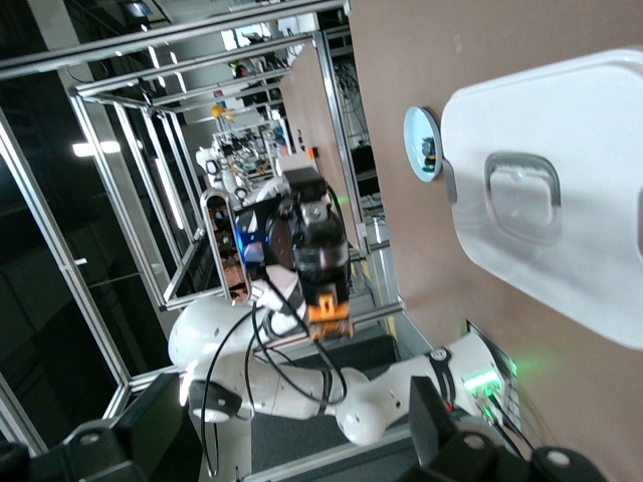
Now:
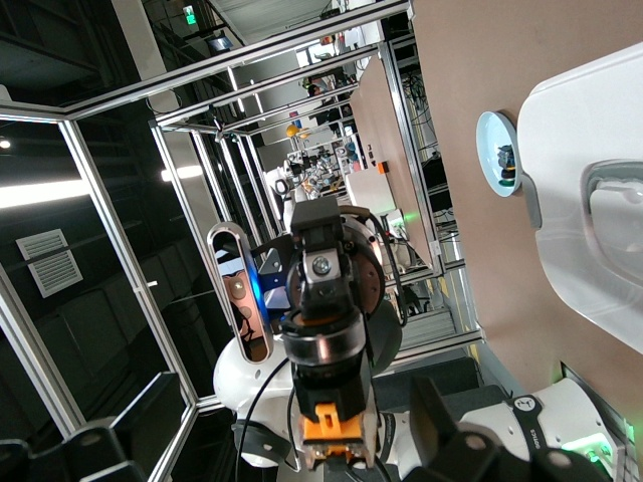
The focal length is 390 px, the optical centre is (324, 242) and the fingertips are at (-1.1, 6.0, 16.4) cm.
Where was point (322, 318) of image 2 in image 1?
[320, 242]
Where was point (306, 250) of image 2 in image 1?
[303, 201]
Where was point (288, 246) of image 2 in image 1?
[269, 207]
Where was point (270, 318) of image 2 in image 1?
[248, 268]
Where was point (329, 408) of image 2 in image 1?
[327, 296]
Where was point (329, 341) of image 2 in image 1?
[326, 254]
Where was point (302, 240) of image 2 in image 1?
[298, 195]
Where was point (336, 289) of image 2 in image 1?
[327, 225]
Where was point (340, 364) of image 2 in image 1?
[333, 270]
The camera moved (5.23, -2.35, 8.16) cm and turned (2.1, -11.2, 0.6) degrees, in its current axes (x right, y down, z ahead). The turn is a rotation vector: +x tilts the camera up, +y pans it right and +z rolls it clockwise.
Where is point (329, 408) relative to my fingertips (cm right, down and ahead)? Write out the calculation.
In image 1: (327, 296)
Lens distortion: small
Without the rotation = (327, 296) rotated by (-2.1, 11.2, -0.6) degrees = (405, 312)
Parallax in y = 312 − 408 = -96 px
Pixels from centre = 312 − 242 = 70 px
Depth = (focal length × move down − pixels from centre × move ahead) ÷ parallax = (390 × (-2.35) − 70 × 8.16) ÷ (-96) = (-916.5 − 571.2) ÷ (-96) = -1487.7 ÷ (-96) = 15.5 cm
Right of the camera = (x − centre x) × depth ÷ focal length = (329 − 324) × 15.5 ÷ 390 = 0.2 cm
Down from the camera = (y − centre y) × depth ÷ focal length = (408 − 242) × 15.5 ÷ 390 = 6.6 cm
From the fingertips = (right, down, depth) − fingertips = (0.2, 6.6, 15.5) − (-1.1, 6.0, 16.4) = (1.3, 0.6, -0.9) cm
Would the fingertips close on that exact spot? yes
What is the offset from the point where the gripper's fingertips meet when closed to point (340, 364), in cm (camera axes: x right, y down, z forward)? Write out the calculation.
In image 1: (333, 270)
Lens distortion: small
Without the rotation = (333, 270) rotated by (-2.1, 11.2, -0.6) degrees = (411, 285)
Parallax in y = 285 − 364 = -79 px
Pixels from centre = 285 − 242 = 43 px
Depth = (focal length × move down − pixels from centre × move ahead) ÷ parallax = (390 × (-2.35) − 43 × 8.16) ÷ (-79) = (-916.5 − 350.88) ÷ (-79) = -1267.38 ÷ (-79) = 16.0 cm
Right of the camera = (x − centre x) × depth ÷ focal length = (340 − 324) × 16.0 ÷ 390 = 0.7 cm
Down from the camera = (y − centre y) × depth ÷ focal length = (364 − 242) × 16.0 ÷ 390 = 5.0 cm
From the fingertips = (right, down, depth) − fingertips = (0.7, 5.0, 16.0) − (-1.1, 6.0, 16.4) = (1.8, -1.0, -0.4) cm
Would the fingertips close on that exact spot? yes
